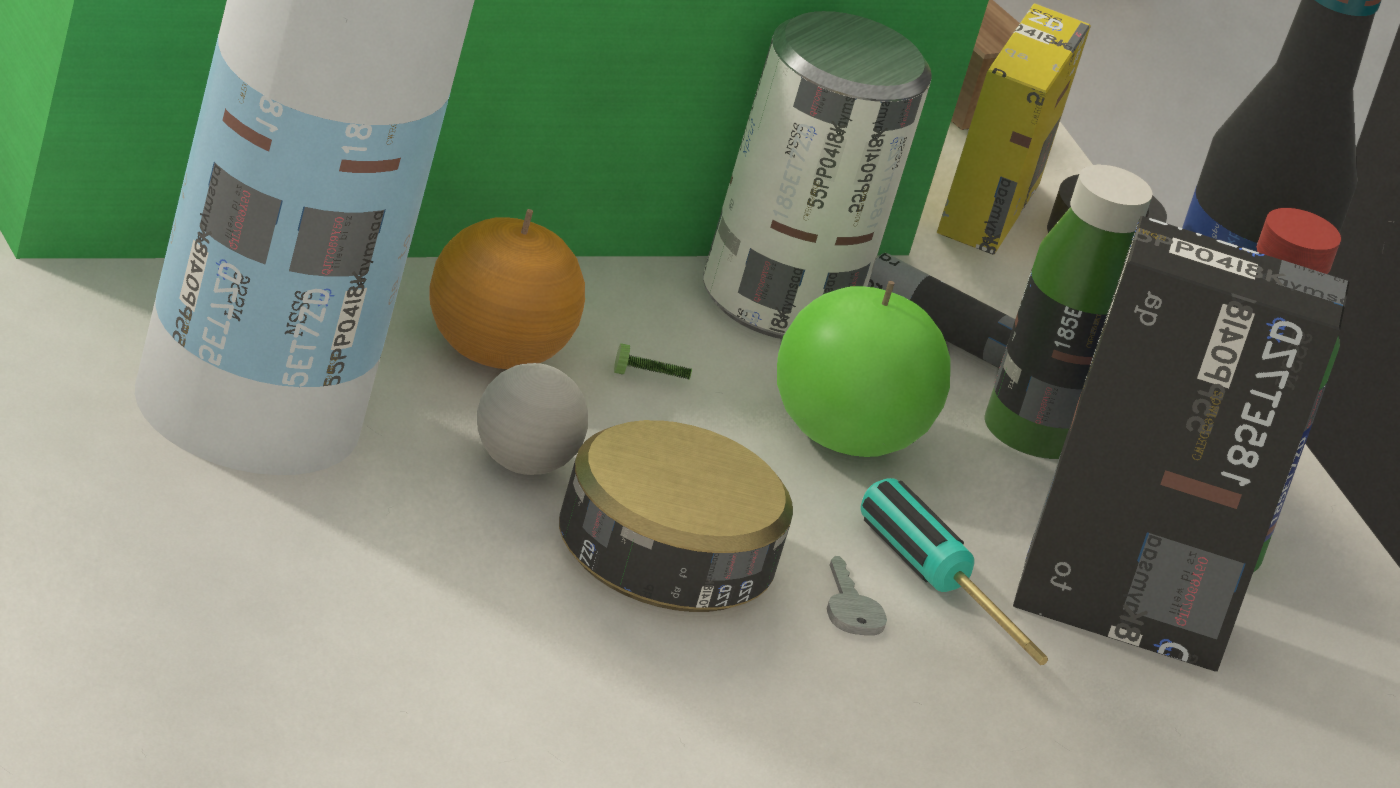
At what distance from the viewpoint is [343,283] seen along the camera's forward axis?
87.69 inches

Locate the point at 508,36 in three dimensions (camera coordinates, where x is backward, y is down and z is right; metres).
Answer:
(-2.386, -0.142, -0.076)

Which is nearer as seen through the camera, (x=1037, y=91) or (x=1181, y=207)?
(x=1037, y=91)

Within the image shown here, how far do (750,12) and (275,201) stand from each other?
29.5cm

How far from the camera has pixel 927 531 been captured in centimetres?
231.2

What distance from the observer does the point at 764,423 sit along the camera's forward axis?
238.9 cm

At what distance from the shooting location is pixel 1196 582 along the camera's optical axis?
229.9cm

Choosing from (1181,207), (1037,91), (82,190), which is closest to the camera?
(82,190)

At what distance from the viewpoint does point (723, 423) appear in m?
2.381

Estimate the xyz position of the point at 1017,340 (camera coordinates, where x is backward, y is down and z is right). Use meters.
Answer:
(-2.408, -0.021, 0.127)

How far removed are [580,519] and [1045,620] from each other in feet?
0.630

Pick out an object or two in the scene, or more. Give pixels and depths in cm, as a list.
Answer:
- box (1013, 128): 252.5 cm
- screwdriver (931, 548): 230.8 cm

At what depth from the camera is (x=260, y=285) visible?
2.223 m

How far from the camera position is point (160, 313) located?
226.2 cm

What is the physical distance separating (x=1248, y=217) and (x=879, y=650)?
24.4 centimetres

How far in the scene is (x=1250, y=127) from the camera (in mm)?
2366

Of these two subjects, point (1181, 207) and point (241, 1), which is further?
point (1181, 207)

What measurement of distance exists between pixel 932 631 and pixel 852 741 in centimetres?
9.2
